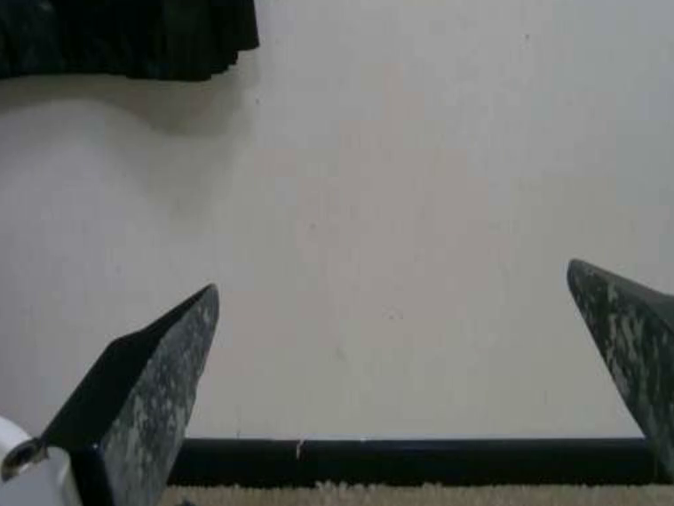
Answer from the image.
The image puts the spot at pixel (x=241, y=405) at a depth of 563 mm.
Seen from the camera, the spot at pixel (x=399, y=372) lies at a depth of 528 mm.
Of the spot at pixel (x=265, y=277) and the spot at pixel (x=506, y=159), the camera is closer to the spot at pixel (x=506, y=159).
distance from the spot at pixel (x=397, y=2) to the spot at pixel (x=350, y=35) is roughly 47 mm
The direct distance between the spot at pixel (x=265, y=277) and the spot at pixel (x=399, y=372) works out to 184 mm.
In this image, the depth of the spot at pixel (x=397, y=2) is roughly 375 mm.
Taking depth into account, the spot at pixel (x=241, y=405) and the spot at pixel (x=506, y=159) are 392 mm apart.
